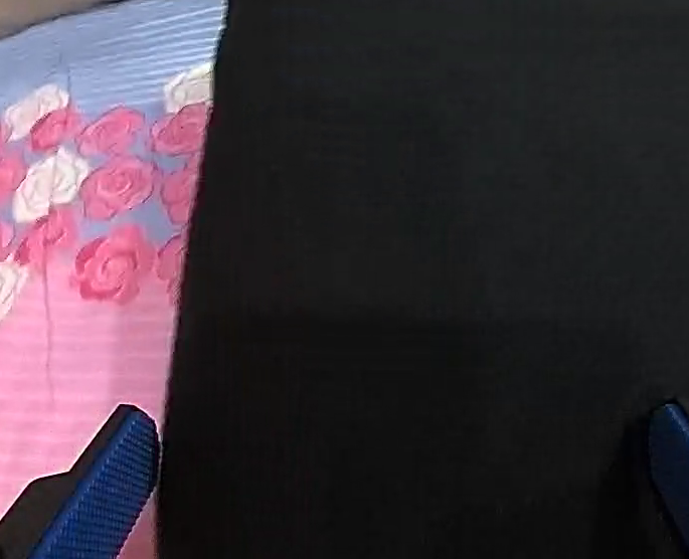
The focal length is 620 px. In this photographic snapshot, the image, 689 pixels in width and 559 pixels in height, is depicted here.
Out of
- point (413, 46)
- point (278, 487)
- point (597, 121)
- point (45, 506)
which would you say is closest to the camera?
point (45, 506)

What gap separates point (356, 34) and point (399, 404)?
10.9cm

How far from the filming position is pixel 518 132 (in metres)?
0.147

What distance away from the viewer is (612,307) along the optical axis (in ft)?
0.399

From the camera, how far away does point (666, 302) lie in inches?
4.71

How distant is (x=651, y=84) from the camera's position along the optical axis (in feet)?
0.491

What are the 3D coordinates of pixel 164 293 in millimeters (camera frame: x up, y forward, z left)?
(-4, 179, 53)

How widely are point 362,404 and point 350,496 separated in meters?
0.018

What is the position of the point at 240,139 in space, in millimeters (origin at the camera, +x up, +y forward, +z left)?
(36, 159, 27)

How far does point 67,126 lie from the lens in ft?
0.794

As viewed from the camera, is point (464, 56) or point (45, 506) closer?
point (45, 506)

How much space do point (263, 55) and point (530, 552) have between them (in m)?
0.146

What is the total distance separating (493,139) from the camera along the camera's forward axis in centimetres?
14.7

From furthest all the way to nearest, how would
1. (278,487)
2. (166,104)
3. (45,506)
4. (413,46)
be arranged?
(166,104) > (413,46) > (278,487) > (45,506)

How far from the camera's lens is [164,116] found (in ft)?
0.762

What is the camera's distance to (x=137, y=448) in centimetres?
10.8

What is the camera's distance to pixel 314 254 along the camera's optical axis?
138 mm

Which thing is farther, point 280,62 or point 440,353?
point 280,62

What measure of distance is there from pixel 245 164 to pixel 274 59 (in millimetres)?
38

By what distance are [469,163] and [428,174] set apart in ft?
0.033

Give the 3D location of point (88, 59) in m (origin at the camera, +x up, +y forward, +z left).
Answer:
(0.104, 0.272, 0.127)

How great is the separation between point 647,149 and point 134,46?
0.763 feet

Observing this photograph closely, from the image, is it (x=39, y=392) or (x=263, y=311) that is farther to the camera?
(x=39, y=392)
